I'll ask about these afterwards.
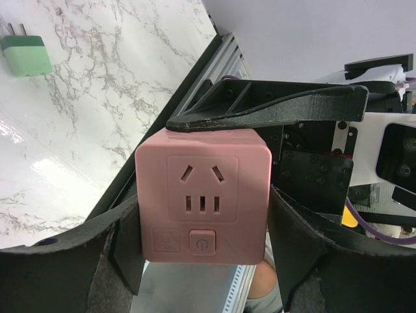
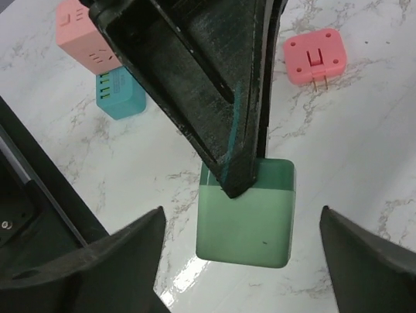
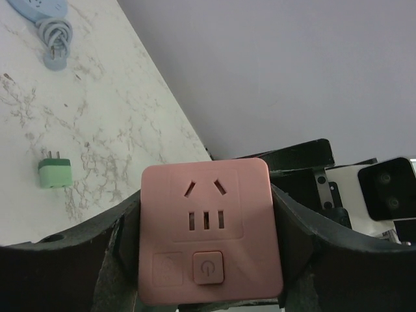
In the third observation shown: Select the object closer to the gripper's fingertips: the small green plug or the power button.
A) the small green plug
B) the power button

B

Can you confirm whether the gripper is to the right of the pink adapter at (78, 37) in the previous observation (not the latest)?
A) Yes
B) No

A

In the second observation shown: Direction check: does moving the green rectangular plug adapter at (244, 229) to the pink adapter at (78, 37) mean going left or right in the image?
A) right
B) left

B

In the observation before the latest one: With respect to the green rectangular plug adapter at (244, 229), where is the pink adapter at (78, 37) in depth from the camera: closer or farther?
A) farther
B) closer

A

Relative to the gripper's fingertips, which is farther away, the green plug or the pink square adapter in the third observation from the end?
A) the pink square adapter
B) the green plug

B

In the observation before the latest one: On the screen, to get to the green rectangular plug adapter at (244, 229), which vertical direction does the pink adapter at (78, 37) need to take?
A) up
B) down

B

